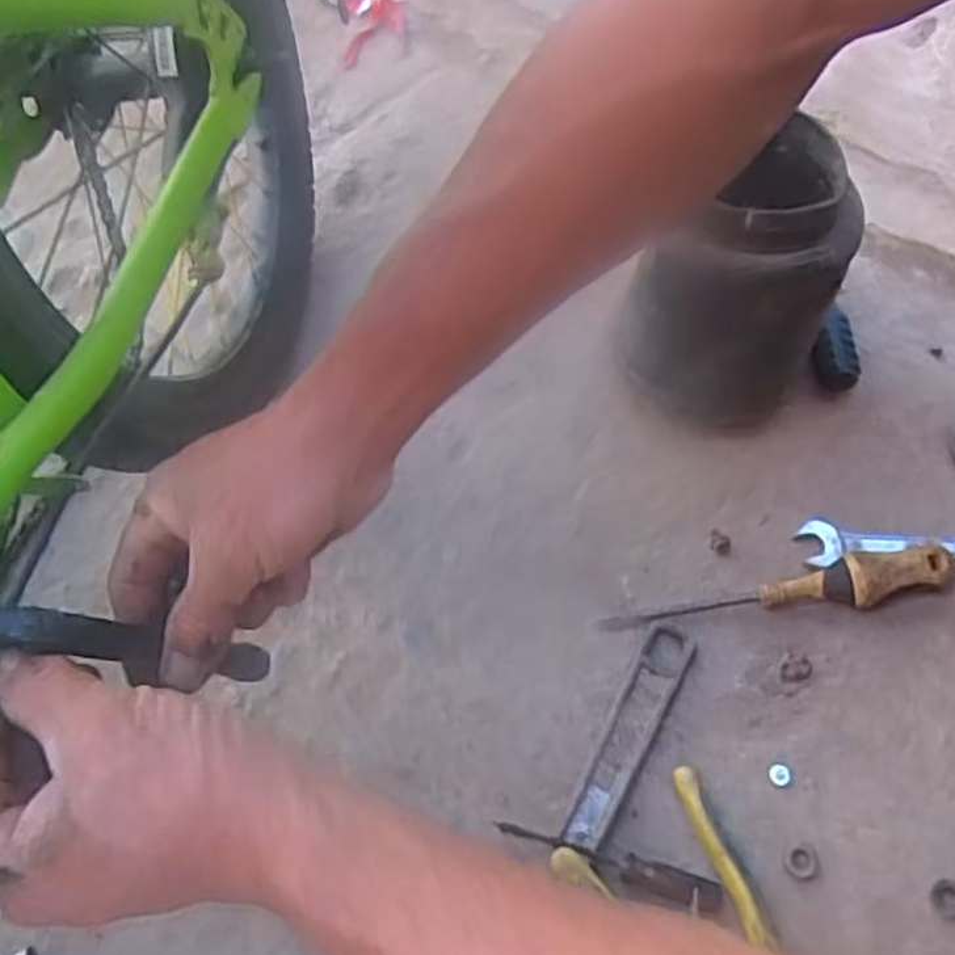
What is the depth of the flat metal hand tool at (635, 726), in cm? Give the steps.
Edge pixels: (678, 629), (577, 851)
Real size across the view ≈ 14.3 cm
Apparent size = √((678 - 577)² + (851 - 629)²) = 244 px
Focal length ≈ 890 px
Depth = focal length · real size / apparent size = 890 · 14.3 / 244 = 52.2 cm
